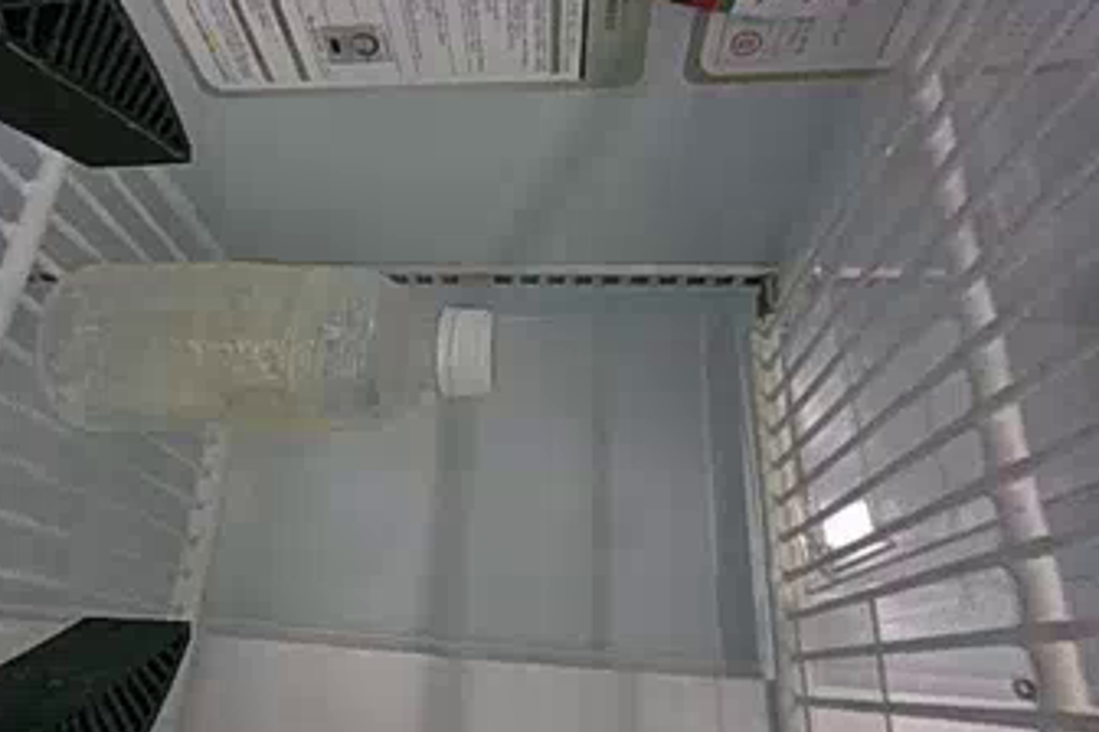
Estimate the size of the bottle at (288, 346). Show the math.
Physical size ~ 15.6 cm
Endpoints: (37, 346), (492, 346)
Size in the image = 492 - 37 = 455 px
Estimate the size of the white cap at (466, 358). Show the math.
Physical size ~ 2.8 cm
Endpoints: (466, 308), (466, 393)
Size in the image = 393 - 308 = 85 px
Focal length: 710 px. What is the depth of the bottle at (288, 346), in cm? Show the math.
Depth = focal length * physical size / size in the image = 710 * 15.6 / 455 = 24.3 cm
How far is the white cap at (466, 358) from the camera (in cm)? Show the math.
Depth = focal length * physical size / size in the image = 710 * 2.8 / 85 = 23.4 cm
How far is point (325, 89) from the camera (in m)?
0.267
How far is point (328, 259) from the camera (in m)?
0.376
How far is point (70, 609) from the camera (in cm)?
26.8
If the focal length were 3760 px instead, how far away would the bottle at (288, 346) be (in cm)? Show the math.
Depth = focal length * physical size / size in the image = 3760 * 15.6 / 455 = 128.9 cm
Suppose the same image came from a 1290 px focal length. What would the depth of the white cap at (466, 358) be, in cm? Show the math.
Depth = focal length * physical size / size in the image = 1290 * 2.8 / 85 = 42.5 cm
